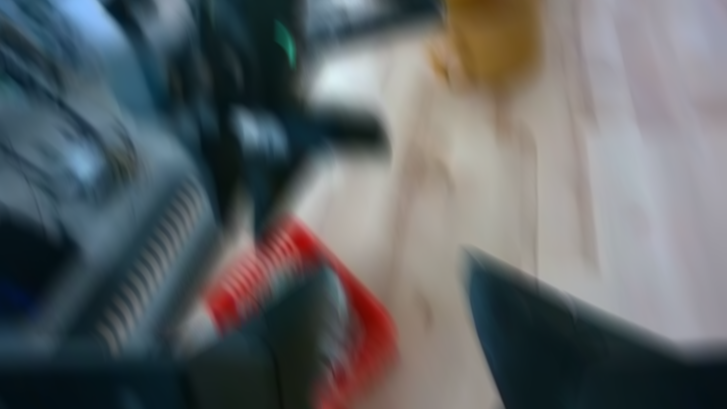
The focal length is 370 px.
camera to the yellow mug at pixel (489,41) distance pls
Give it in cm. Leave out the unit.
39.3
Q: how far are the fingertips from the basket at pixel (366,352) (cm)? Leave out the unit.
15.5
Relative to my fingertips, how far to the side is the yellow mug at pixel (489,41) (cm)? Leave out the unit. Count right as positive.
12.0
